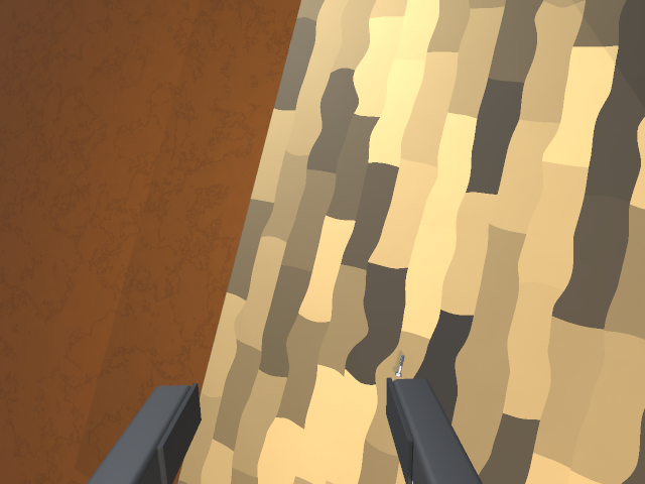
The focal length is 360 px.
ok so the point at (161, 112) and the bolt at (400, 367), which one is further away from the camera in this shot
point at (161, 112)
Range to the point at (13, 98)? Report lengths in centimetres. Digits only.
198.8
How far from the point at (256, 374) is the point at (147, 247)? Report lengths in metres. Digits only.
1.322
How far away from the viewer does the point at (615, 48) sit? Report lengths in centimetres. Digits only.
35.5
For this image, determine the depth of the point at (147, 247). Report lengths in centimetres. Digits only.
156.6
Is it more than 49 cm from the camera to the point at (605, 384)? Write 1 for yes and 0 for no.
0
